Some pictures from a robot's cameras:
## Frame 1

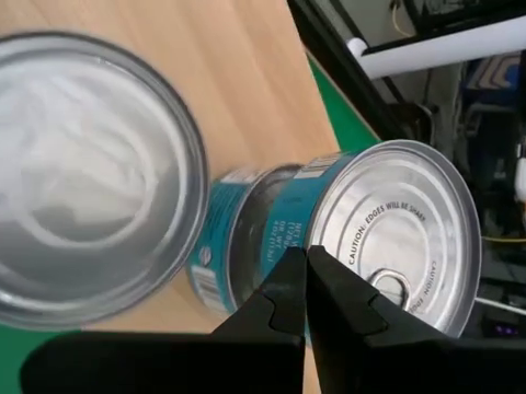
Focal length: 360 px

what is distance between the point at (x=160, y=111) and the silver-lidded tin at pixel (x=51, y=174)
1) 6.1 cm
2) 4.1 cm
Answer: 2) 4.1 cm
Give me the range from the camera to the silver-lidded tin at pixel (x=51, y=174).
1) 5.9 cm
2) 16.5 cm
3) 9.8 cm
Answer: 3) 9.8 cm
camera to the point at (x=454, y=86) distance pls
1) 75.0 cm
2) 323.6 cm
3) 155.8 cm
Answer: 2) 323.6 cm
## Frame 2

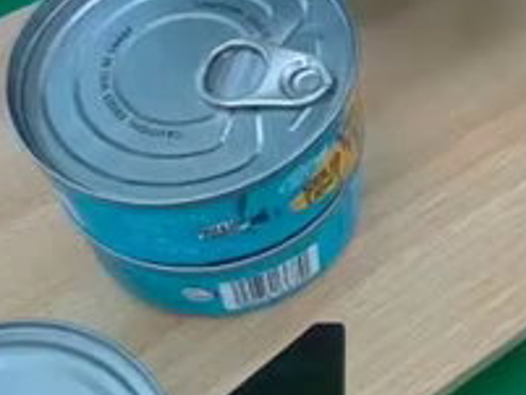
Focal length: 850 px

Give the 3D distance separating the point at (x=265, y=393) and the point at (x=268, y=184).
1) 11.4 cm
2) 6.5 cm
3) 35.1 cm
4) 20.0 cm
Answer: 1) 11.4 cm
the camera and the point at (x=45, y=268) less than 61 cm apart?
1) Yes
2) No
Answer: 1) Yes
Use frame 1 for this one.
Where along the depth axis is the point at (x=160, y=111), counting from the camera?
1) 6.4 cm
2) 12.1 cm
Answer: 2) 12.1 cm
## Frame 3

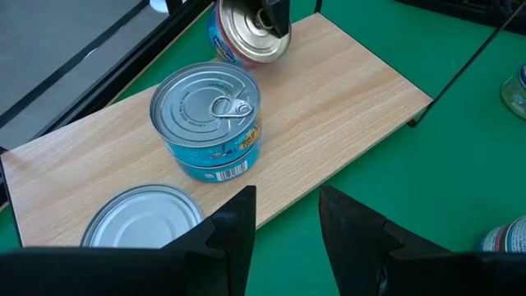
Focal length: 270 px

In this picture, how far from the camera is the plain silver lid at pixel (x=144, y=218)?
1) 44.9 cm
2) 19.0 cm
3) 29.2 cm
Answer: 2) 19.0 cm
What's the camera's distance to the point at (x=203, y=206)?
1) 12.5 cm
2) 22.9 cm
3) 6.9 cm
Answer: 2) 22.9 cm
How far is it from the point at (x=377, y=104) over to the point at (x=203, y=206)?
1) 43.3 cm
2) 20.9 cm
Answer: 2) 20.9 cm
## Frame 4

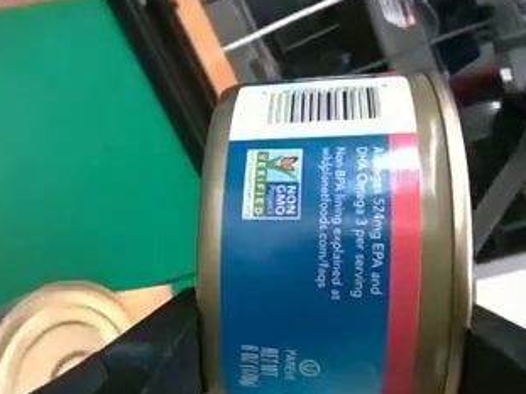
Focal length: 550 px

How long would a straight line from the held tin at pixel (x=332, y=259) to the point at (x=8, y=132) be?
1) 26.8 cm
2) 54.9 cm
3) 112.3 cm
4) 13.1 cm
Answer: 1) 26.8 cm
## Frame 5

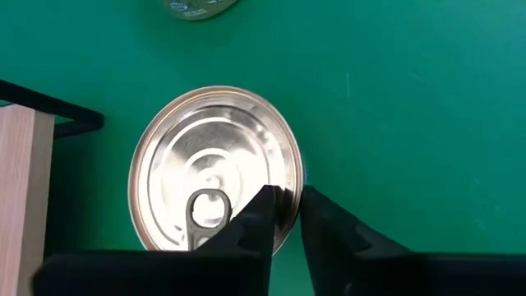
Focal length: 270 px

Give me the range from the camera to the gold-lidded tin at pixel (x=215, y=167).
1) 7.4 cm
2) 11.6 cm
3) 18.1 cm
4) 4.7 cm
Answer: 2) 11.6 cm
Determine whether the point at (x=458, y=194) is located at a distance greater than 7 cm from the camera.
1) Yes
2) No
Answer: 1) Yes
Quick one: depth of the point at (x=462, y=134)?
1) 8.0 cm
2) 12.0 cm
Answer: 2) 12.0 cm
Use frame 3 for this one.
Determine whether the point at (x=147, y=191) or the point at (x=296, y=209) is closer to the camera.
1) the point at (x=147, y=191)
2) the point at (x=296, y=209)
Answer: 1) the point at (x=147, y=191)
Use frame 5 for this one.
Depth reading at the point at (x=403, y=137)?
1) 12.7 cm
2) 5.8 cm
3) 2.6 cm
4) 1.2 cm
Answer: 1) 12.7 cm
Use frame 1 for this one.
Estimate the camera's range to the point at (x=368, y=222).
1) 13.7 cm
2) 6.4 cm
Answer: 1) 13.7 cm
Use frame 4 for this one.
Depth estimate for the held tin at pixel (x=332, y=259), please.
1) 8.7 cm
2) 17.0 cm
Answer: 1) 8.7 cm
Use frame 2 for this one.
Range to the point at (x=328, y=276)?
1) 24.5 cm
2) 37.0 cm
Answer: 1) 24.5 cm
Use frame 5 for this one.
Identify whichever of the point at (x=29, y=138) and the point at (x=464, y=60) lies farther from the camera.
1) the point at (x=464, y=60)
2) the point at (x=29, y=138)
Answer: 2) the point at (x=29, y=138)
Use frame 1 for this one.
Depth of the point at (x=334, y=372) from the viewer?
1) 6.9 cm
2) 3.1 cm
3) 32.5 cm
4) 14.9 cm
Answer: 1) 6.9 cm
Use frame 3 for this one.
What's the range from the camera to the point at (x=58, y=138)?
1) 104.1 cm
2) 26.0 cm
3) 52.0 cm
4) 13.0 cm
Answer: 2) 26.0 cm
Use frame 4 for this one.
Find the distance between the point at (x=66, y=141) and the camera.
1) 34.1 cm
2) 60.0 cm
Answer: 1) 34.1 cm
